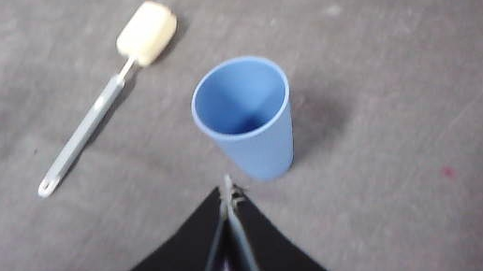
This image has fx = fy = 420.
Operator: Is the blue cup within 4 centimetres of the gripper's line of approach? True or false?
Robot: false
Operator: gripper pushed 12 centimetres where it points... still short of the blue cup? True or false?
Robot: true
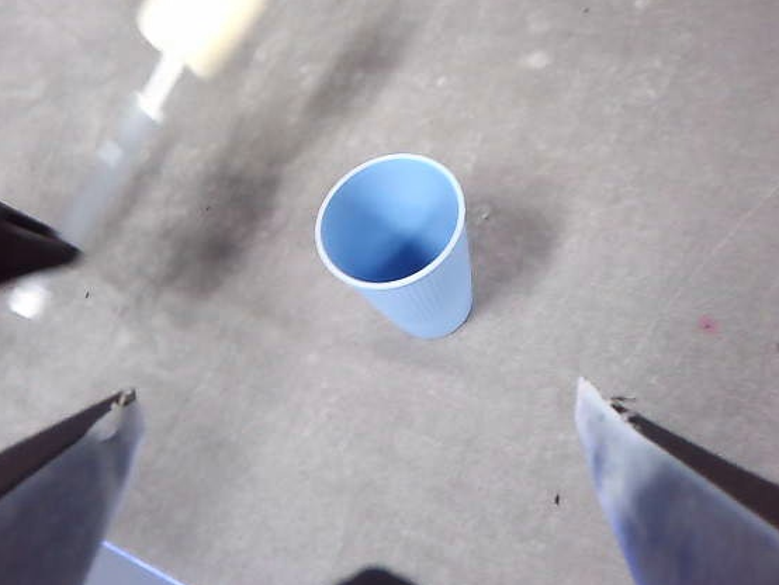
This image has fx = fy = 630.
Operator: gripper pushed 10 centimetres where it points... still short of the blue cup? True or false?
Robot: true
